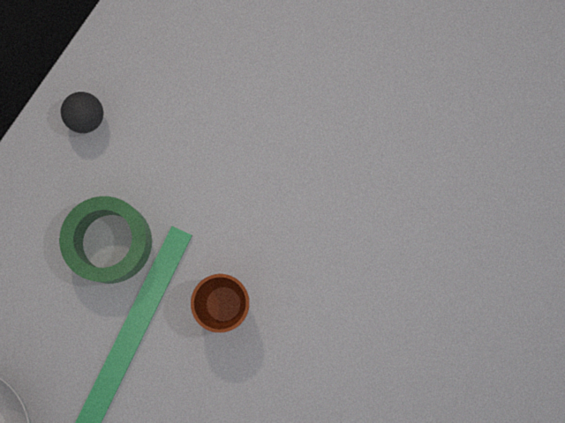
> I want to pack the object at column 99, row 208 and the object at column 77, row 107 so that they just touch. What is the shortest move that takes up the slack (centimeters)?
roughly 9 cm
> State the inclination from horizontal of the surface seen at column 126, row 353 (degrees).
roughly 1 deg
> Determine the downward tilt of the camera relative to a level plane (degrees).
roughly 81 deg
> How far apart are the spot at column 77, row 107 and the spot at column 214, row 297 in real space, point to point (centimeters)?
roughly 31 cm
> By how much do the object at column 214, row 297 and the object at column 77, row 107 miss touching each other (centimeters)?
roughly 26 cm
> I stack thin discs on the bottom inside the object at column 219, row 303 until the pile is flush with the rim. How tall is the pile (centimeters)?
roughly 6 cm
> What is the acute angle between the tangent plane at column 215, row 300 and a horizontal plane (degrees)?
roughly 0 deg
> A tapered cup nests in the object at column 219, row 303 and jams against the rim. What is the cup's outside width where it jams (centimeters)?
roughly 7 cm
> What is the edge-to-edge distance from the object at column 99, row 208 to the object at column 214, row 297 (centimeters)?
roughly 8 cm
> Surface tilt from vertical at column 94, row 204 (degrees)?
roughly 90 deg
